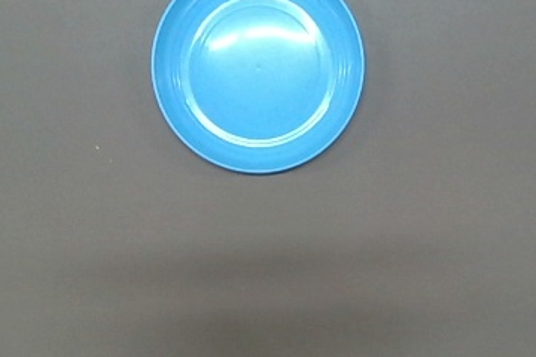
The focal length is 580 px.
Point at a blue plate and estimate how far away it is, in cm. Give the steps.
Pixel: (258, 47)
Edges: (152, 66), (364, 66)
Size in the image = 364 - 152 = 212 px
Real size ≈ 19.8 cm
Depth = focal length · real size / size in the image = 580 · 19.8 / 212 = 54.2 cm
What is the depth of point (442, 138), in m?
0.57
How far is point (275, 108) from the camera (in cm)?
56.0
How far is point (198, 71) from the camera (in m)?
0.56
